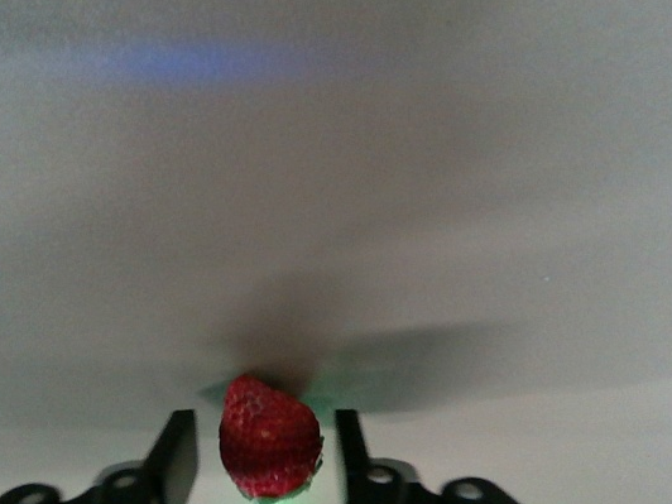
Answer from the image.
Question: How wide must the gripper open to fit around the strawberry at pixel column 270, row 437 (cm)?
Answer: 3.0

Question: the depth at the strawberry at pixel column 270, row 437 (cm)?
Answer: 13.2

